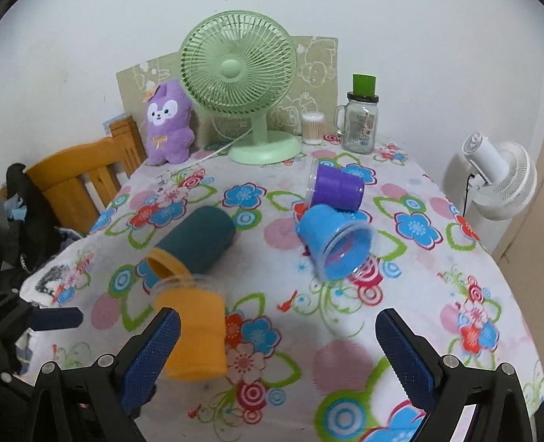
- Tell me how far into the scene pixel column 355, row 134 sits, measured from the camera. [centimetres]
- Roughly 48.6 cm.
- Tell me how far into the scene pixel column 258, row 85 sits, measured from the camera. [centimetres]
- Roughly 36.0 cm.
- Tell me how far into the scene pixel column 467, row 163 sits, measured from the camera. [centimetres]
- Roughly 65.0 cm.
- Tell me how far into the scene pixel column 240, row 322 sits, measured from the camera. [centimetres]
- Roughly 22.5 cm.
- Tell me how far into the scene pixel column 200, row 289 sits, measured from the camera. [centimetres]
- Roughly 18.5 cm.
